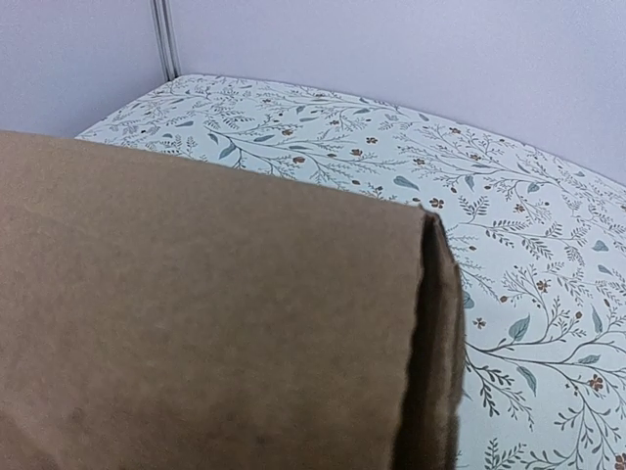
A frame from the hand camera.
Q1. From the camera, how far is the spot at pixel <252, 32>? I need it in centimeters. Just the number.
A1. 56

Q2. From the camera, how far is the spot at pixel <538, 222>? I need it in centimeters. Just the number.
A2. 32

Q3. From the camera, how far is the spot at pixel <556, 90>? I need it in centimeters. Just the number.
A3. 38

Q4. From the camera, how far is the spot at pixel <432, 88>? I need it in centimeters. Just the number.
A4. 48

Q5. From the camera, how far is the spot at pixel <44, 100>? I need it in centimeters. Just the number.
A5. 44

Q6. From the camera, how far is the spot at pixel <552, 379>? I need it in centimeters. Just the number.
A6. 20

